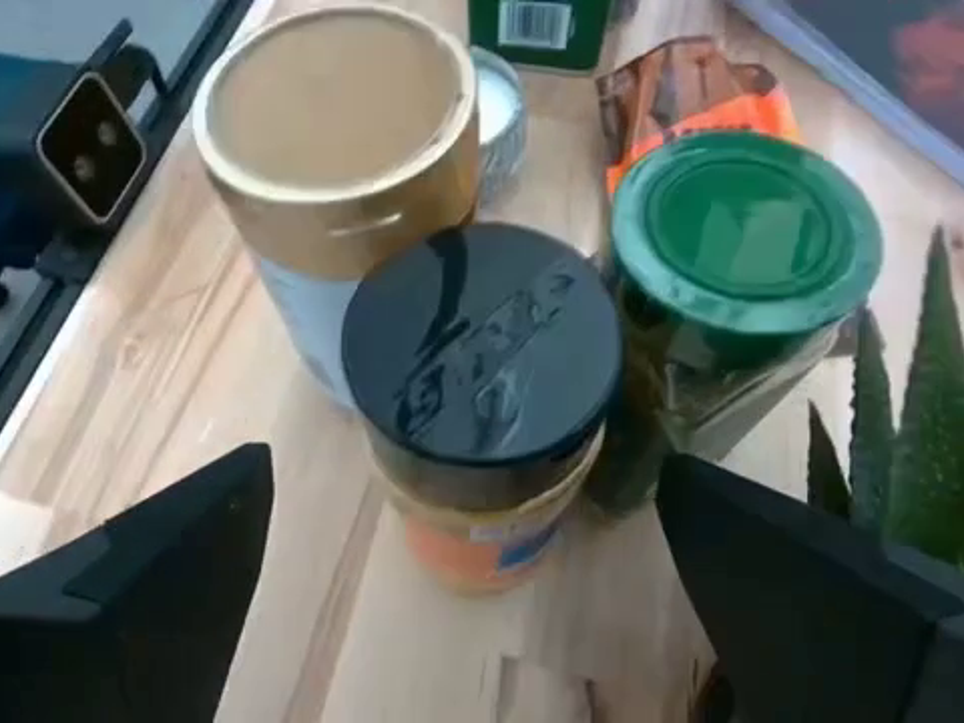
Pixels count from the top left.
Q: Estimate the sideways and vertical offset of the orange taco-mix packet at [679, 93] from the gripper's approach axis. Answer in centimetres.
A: right by 9.2, then up by 6.6
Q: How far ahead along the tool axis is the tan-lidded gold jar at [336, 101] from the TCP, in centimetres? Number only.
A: 5.3
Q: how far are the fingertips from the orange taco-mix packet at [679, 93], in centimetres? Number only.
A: 20.5
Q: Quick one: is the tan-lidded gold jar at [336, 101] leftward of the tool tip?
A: yes
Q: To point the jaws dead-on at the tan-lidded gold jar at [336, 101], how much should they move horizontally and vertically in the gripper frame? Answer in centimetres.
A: left by 2.6, then up by 6.0
